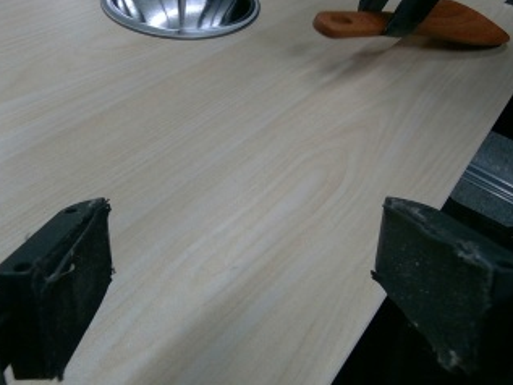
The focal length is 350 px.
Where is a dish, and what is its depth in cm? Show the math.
Pixel: (180, 13)
Edge pixels: (110, 18), (254, 18)
Span in the image = 254 - 110 = 144 px
True span ~ 12.6 cm
Depth = focal length * true span / span in the image = 350 * 12.6 / 144 = 30.6 cm
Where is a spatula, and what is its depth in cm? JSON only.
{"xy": [453, 23], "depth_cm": 30.3}
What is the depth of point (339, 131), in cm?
23.1
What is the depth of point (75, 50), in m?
0.263
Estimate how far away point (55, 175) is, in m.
0.186
